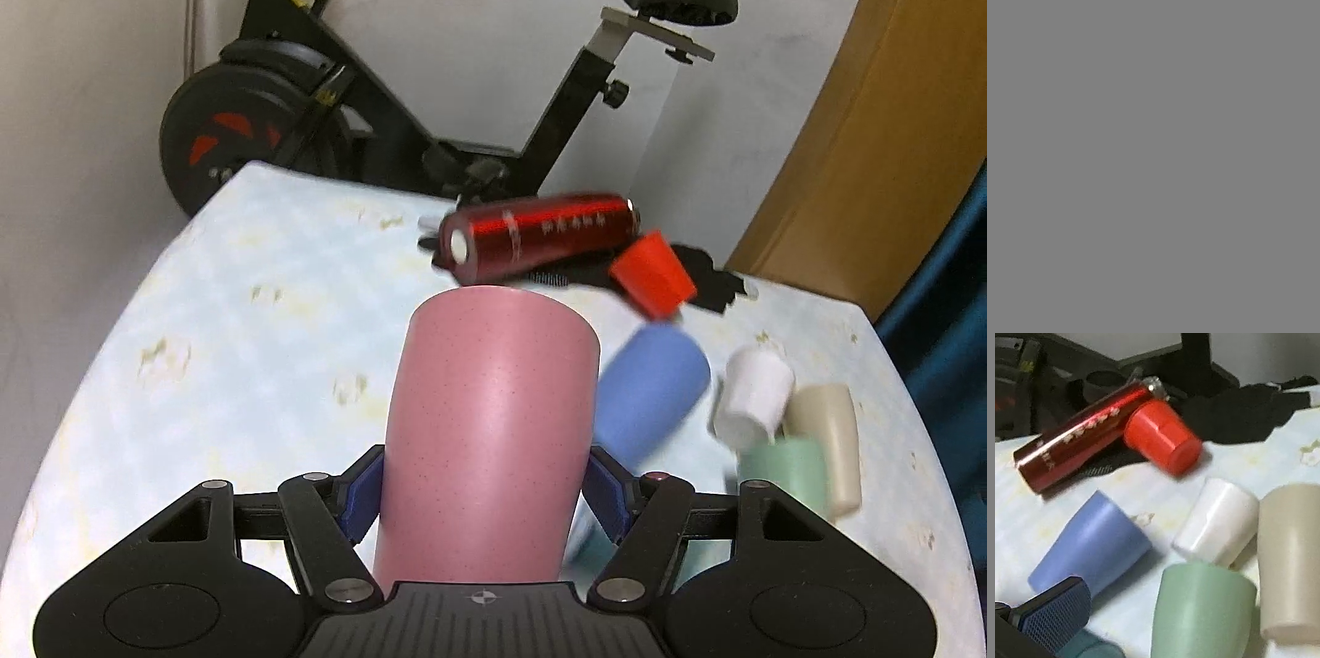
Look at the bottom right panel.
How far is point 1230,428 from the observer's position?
500mm

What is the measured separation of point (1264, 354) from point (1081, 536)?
90.3 centimetres

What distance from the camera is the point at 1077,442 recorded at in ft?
1.685

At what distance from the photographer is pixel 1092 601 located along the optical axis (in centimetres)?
40.3

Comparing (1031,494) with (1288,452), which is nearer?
(1288,452)

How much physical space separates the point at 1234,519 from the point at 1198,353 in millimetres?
594

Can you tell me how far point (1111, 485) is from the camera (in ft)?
1.683

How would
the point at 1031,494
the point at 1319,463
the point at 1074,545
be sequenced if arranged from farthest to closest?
the point at 1031,494
the point at 1319,463
the point at 1074,545

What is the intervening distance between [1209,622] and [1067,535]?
159 mm

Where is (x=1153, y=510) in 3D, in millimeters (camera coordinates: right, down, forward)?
(-5, 16, 462)

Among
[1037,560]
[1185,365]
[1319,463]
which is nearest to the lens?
[1319,463]

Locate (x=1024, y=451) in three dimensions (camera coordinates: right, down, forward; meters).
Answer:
(-0.166, -0.052, 0.516)

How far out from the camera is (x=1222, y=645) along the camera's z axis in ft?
0.918

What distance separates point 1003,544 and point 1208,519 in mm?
289

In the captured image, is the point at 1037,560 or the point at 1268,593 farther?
the point at 1037,560

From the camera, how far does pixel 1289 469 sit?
1.402ft

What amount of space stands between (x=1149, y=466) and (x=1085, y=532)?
0.534 feet

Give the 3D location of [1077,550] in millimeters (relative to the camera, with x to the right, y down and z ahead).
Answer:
(-70, 48, 372)

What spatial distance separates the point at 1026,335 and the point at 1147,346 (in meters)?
0.338

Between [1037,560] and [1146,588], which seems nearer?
[1146,588]

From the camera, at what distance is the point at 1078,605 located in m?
0.123

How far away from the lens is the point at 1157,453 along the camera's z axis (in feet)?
1.526

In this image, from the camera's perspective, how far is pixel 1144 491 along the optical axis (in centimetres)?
48.6
